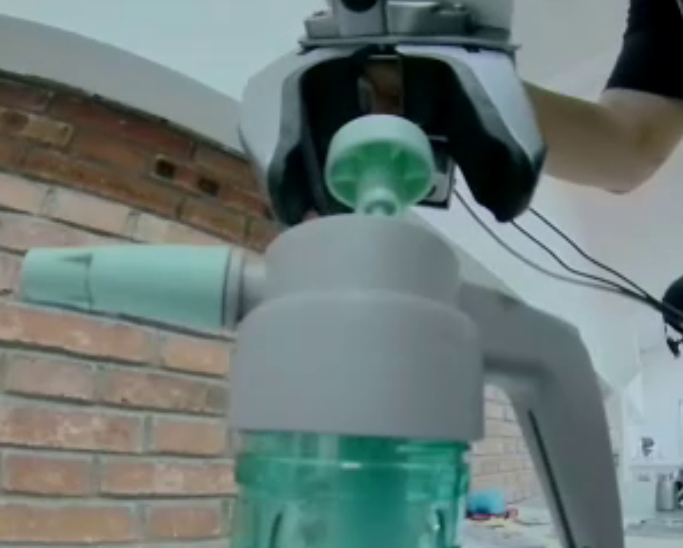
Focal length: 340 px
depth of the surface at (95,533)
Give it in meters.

Approximately 0.282 meters.

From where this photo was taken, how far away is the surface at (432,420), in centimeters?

Approximately 5.6 centimeters.

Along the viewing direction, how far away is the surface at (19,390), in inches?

Approximately 12.0 inches.

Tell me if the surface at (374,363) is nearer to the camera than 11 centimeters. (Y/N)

Y.

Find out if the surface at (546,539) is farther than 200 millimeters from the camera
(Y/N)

Y.

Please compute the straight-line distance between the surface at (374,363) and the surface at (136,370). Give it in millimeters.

Approximately 456 millimeters.

